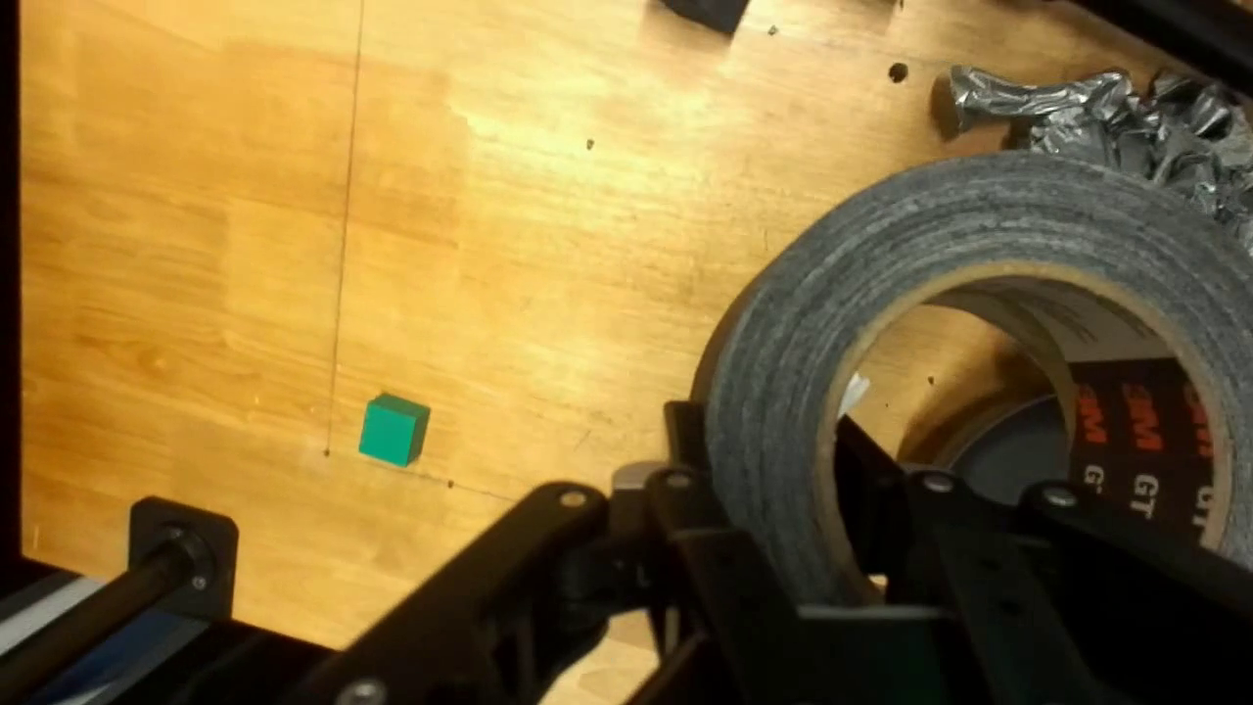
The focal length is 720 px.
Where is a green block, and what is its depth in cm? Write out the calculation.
Pixel: (391, 431)
Opposite edges: (385, 462), (401, 398)
Size in pixels = √((401 - 385)² + (462 - 398)²) = 66 px
Physical size ≈ 4.0 cm
Distance from the camera = focal length × physical size / size in pixels = 720 × 4.0 / 66 = 43.6 cm
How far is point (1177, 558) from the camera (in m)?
0.107
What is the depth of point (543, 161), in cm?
40.7
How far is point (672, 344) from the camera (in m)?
0.420
